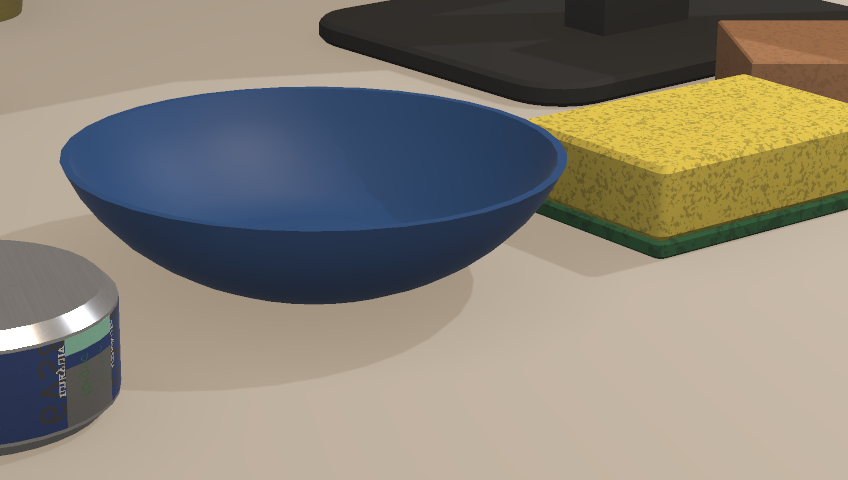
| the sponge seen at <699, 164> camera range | 0.751 metres. |
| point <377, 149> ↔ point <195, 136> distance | 0.064 metres. |
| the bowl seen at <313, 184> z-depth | 0.790 metres. |
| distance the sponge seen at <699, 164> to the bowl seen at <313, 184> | 0.136 metres. |
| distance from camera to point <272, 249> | 0.660 metres. |
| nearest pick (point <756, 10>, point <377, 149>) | Point <377, 149>. |
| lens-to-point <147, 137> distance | 0.774 metres. |
